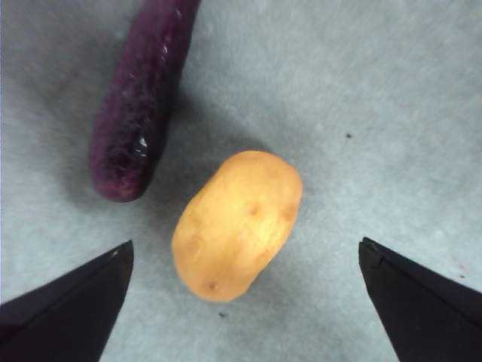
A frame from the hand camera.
Say whether the large brown-orange oval potato is more than 0.03 metres off the line the gripper points along. Answer yes or no.
Answer: no
Toward which side of the frame must the eggplant be moved to get to the large brown-orange oval potato? Say left or right.
Answer: right
Relative to the photo, should the eggplant be pushed down or up so it arrives at the large brown-orange oval potato?
Answer: down
Would the fingertips stop short of being level with the large brown-orange oval potato if the gripper moved 0.07 metres the way it points? Answer yes or no.
Answer: no
Suppose the gripper extends 0.039 metres forward. Do the fingertips end up short of the point level with the eggplant? Answer yes or no.
Answer: yes
